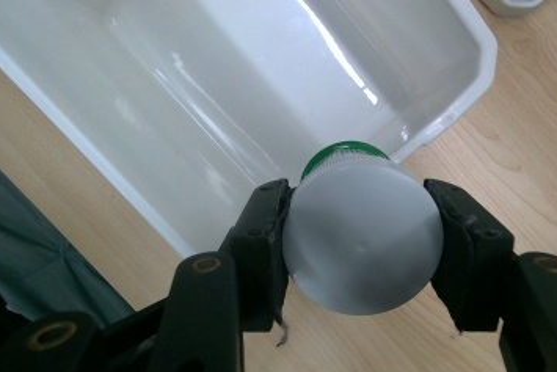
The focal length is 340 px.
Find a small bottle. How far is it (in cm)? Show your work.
Location: (361, 239)
Edges: (290, 202), (436, 270)
Size in the image = sqrt((436 - 290)**2 + (270 - 202)**2) = 161 px
Real size ~ 4.0 cm
Depth = focal length * real size / size in the image = 340 * 4.0 / 161 = 8.4 cm
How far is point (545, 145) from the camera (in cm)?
27.8
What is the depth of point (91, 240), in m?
0.31
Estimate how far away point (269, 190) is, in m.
0.10
